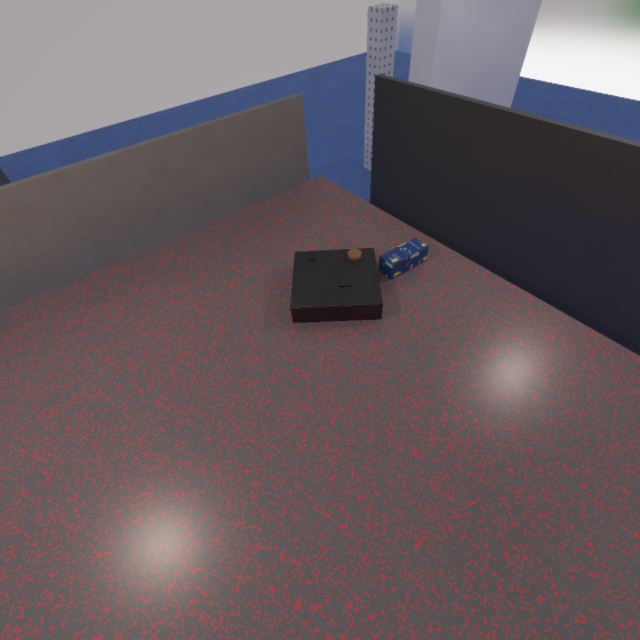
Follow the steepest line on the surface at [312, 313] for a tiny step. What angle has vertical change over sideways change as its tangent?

~90 degrees.

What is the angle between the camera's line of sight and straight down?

~42 degrees.

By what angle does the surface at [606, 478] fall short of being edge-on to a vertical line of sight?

~90 degrees.

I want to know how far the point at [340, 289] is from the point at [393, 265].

~13.3 centimeters.

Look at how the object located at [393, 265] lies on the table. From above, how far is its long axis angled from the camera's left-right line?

~34 degrees.

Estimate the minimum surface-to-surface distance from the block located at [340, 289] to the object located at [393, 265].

~0.9 centimeters.

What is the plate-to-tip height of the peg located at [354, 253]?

~0.7 centimeters.

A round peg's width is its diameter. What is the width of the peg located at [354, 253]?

~2.9 centimeters.

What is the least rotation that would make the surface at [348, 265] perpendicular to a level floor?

~89 degrees.

